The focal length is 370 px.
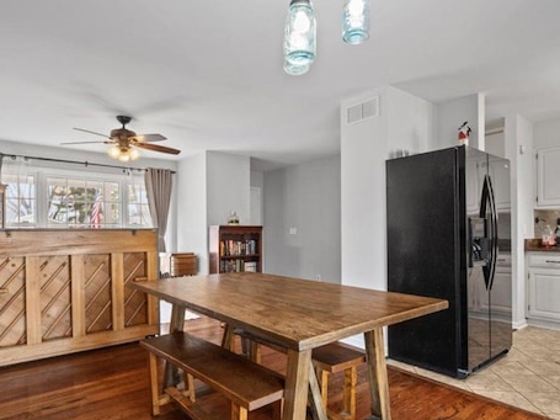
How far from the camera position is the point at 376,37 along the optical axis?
2.57 meters

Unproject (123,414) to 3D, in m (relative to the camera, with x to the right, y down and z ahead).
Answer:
(-0.99, 1.30, 2.29)

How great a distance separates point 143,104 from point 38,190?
2.73m

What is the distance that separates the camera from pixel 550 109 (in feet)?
13.0

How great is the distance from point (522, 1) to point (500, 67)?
2.98 feet

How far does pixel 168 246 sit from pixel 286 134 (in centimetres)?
296

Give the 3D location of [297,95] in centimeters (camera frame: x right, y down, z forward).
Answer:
(17, -110, 367)

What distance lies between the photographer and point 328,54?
281 centimetres

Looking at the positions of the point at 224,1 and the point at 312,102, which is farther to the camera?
the point at 312,102

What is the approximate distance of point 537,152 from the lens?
173 inches

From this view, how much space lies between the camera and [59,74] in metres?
3.20

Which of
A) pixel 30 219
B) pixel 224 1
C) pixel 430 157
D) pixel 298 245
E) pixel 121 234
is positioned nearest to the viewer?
pixel 224 1

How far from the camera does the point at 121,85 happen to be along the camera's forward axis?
11.3ft

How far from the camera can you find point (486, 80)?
325 centimetres

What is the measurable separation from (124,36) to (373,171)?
2.27 meters

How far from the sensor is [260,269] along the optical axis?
19.3ft

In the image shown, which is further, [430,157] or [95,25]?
[430,157]

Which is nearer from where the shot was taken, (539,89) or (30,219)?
(539,89)

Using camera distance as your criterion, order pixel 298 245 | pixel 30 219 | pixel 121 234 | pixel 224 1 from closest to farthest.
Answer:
pixel 224 1 < pixel 121 234 < pixel 30 219 < pixel 298 245

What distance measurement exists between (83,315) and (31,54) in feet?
7.22

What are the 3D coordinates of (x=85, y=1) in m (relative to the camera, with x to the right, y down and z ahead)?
(-1.10, -1.17, 2.23)

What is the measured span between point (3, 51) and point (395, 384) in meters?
3.77

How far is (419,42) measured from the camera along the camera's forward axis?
8.63 feet
